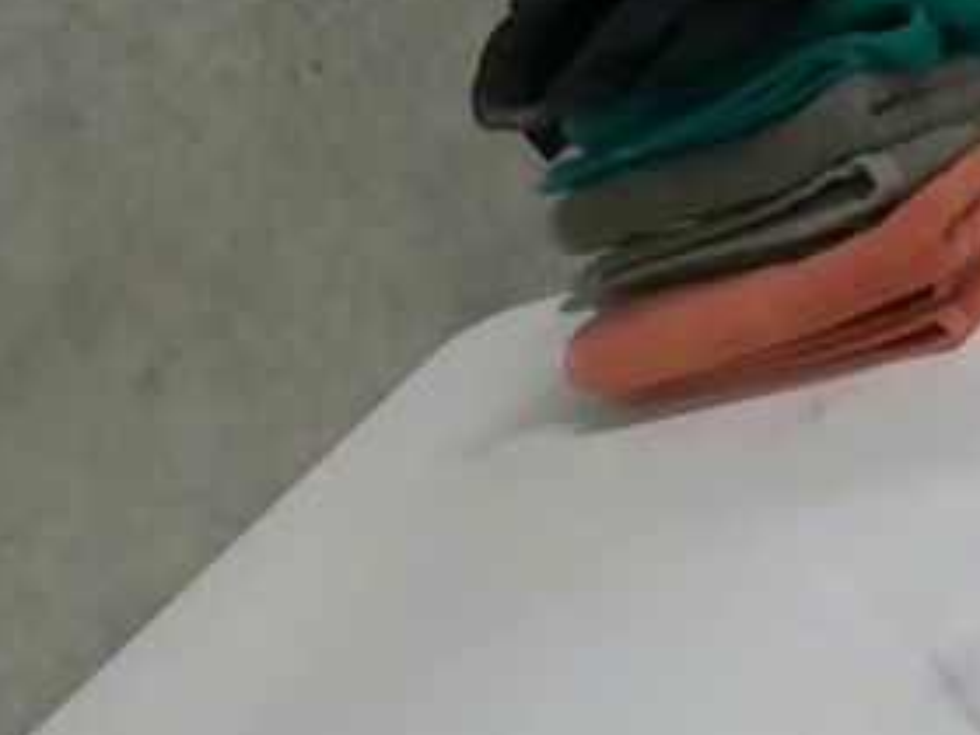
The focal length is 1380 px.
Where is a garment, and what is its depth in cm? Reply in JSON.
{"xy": [782, 225], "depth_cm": 59.2}
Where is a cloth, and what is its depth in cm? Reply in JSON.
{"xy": [908, 285], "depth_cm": 56.3}
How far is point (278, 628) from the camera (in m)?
0.645
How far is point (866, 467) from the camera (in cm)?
52.2
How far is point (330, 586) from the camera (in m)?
0.661
